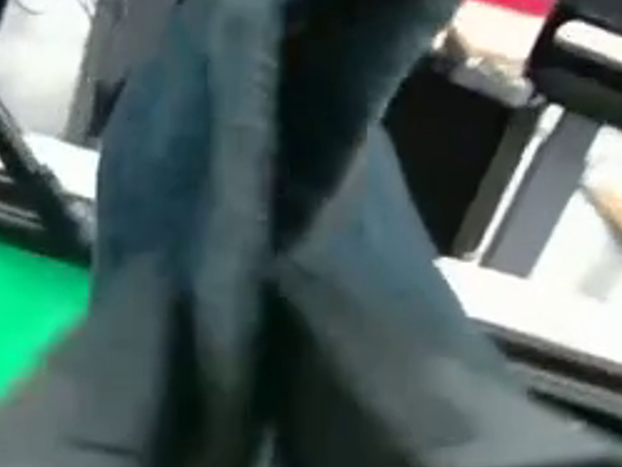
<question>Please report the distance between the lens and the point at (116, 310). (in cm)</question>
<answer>The camera is 8.4 centimetres from the point at (116, 310).</answer>
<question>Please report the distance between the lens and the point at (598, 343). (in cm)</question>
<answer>The camera is 68.9 centimetres from the point at (598, 343).</answer>
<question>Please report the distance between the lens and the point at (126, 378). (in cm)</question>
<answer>The camera is 7.0 centimetres from the point at (126, 378).</answer>
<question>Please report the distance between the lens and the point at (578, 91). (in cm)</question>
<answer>The camera is 17.5 centimetres from the point at (578, 91).</answer>
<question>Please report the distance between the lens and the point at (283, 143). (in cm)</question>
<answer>The camera is 10.4 centimetres from the point at (283, 143).</answer>
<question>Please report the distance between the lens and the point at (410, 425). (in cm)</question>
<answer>The camera is 6.7 centimetres from the point at (410, 425).</answer>
